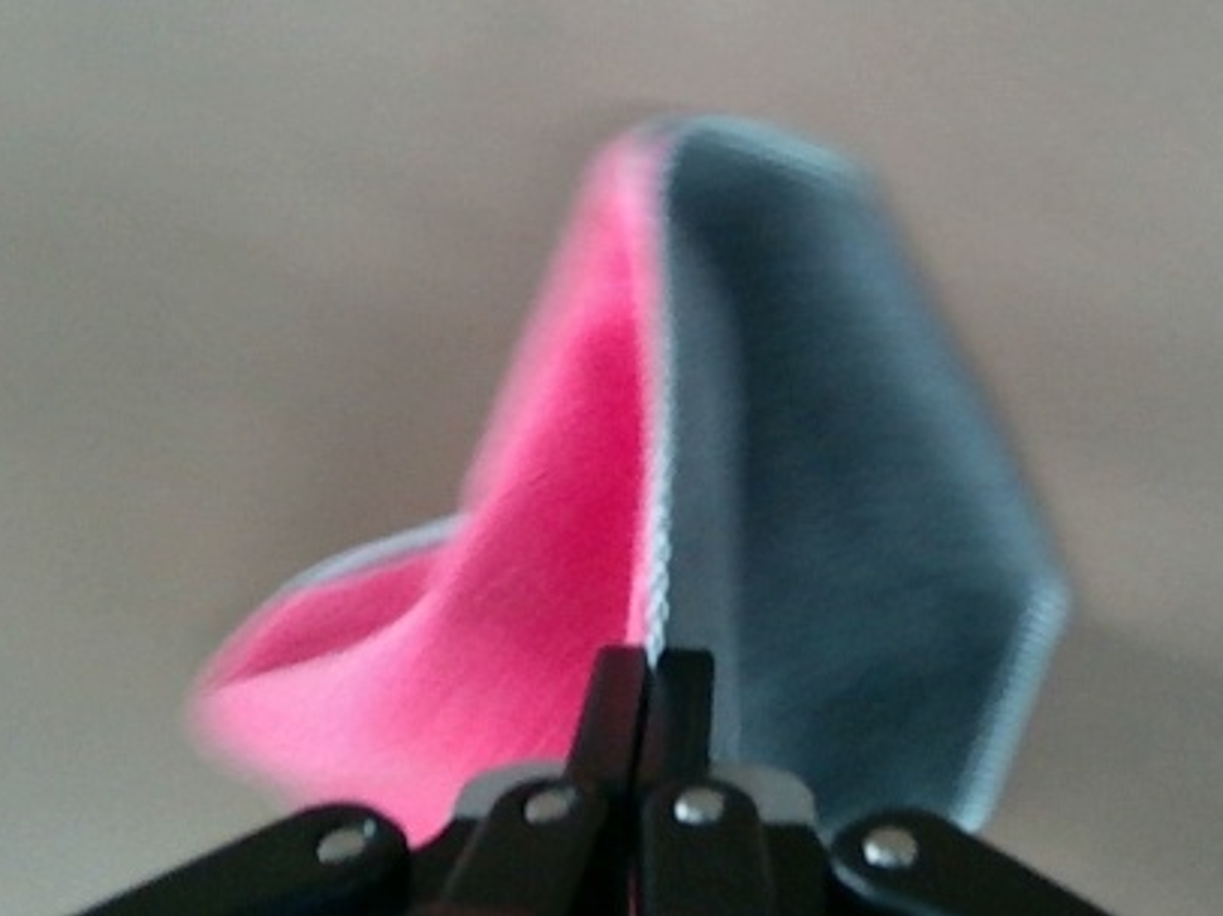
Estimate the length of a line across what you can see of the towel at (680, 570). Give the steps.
True size: about 14.0 cm
Endpoints: (488, 423), (990, 808)
Size in the image = sqrt((990 - 488)^2 + (808 - 423)^2) = 633 px
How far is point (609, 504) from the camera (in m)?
0.22
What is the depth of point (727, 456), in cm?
22.4
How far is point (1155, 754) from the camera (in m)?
0.25
